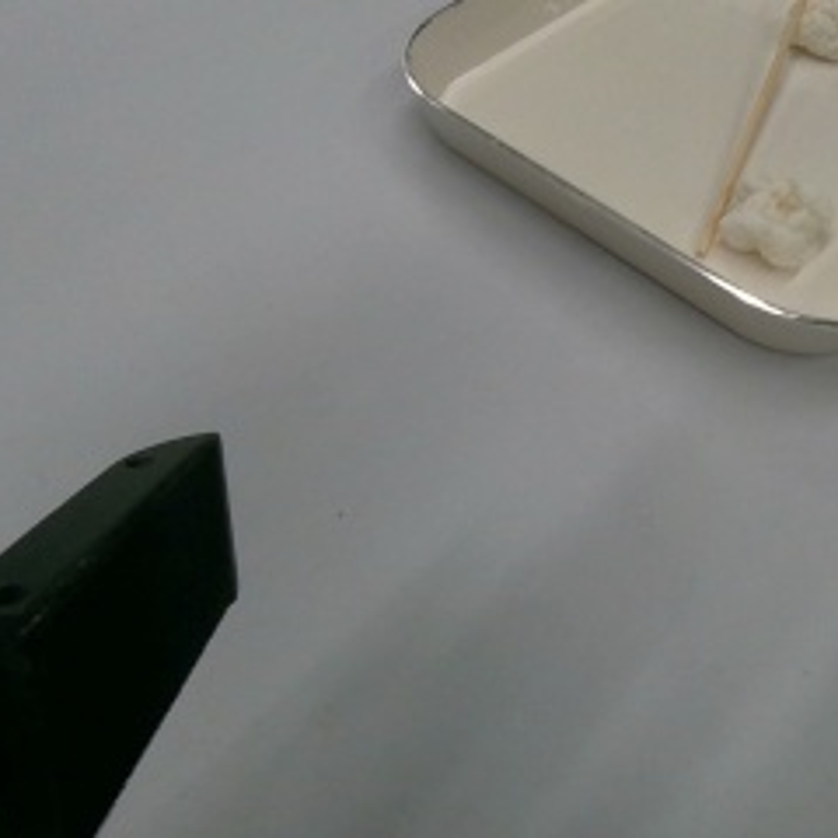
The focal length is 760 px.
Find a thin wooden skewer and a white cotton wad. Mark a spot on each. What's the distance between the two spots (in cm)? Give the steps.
Thin wooden skewer: pixel (745, 137), depth ≈ 20.7 cm
White cotton wad: pixel (776, 221), depth ≈ 17.8 cm
Offset across the image ≈ 3.1 cm
Depth offset = 20.7 − 17.8 = 2.9 cm
Distance = √(offset across the image² + depth offset²) = √(3.1² + 2.9²) = 4.2 cm
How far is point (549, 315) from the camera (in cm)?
17.7
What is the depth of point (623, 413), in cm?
16.2
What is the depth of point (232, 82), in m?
0.226
